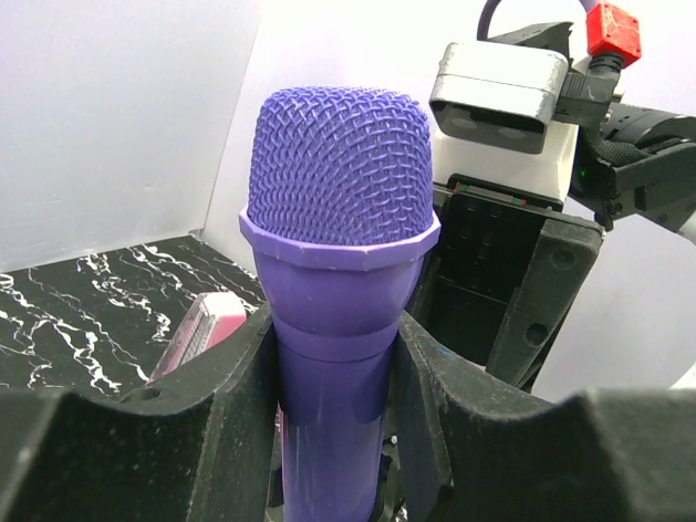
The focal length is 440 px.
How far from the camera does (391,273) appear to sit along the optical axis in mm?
95

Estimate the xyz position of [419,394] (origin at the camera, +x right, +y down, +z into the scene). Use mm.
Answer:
(14, 26, 84)

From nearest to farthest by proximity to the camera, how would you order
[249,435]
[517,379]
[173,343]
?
1. [249,435]
2. [517,379]
3. [173,343]

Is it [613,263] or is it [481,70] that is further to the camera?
[613,263]

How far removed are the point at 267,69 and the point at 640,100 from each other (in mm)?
613

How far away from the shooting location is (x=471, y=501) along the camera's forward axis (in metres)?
0.061

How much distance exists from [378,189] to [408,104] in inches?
0.76

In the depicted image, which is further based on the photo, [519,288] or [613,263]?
[613,263]

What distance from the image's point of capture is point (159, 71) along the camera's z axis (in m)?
0.693

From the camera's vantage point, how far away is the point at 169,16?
662mm

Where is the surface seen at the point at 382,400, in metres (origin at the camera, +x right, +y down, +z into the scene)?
(0.010, 0.040, 0.125)

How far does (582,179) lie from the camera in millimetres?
259

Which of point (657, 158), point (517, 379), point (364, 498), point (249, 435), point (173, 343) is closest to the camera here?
point (249, 435)

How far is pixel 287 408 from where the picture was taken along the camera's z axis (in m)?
0.124

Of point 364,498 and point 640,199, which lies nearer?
point 364,498

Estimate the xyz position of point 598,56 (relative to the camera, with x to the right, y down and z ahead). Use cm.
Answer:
(8.1, -6.6, 14.1)

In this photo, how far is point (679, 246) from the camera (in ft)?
1.929

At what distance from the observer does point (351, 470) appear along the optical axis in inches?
5.16

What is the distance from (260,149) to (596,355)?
718 mm

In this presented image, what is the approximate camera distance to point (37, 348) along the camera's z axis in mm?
522

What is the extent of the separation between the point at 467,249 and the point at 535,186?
0.039 m

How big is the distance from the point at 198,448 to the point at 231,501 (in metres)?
0.029

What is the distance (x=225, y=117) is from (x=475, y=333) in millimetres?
791
